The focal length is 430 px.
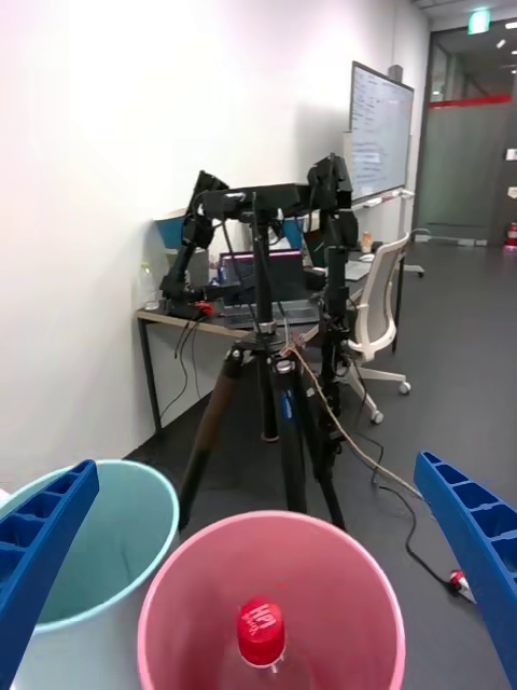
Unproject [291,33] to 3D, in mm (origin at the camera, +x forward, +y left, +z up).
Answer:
(2498, -222, 1881)

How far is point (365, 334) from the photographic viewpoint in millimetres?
2086

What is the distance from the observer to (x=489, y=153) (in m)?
5.410

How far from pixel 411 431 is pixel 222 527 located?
1.987 meters

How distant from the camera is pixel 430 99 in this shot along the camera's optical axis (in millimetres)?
5606

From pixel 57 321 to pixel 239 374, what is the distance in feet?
3.209

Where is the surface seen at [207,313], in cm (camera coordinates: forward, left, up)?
(176.9, 19.5, 14.7)

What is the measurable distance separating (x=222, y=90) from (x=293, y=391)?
186.2 cm

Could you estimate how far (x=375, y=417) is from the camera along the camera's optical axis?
2.208 metres

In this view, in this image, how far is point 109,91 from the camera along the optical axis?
152.5 cm

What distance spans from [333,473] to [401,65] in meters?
4.497

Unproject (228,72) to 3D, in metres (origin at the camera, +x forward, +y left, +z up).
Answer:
(2.076, 0.125, 1.367)

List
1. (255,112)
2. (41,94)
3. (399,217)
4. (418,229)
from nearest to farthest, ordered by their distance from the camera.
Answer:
(41,94), (255,112), (399,217), (418,229)

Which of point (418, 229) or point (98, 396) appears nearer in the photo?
point (98, 396)

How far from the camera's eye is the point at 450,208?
591.8 cm

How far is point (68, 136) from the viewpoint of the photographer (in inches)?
56.08

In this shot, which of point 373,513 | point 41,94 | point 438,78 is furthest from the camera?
point 438,78

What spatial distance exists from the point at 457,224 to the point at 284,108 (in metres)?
4.302

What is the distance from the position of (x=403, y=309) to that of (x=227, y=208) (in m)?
3.213

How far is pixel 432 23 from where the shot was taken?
5058 mm

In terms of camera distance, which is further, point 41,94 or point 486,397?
point 486,397

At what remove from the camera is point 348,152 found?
115.59 inches

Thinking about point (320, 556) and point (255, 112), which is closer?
point (320, 556)
